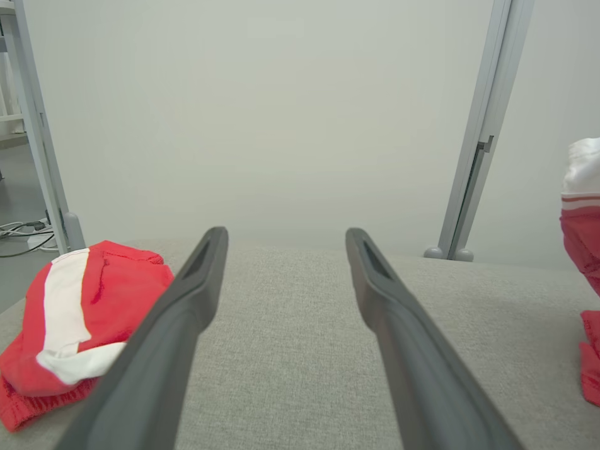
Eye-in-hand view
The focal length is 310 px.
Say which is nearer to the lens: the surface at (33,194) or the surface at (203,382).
the surface at (203,382)
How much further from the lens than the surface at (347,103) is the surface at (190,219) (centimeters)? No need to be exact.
about 16 centimeters
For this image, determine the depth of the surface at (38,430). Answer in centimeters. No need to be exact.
about 20 centimeters
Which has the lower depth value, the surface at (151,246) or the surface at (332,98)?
the surface at (151,246)
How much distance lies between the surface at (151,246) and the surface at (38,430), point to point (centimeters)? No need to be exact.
about 29 centimeters
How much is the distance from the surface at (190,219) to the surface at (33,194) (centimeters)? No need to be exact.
about 132 centimeters
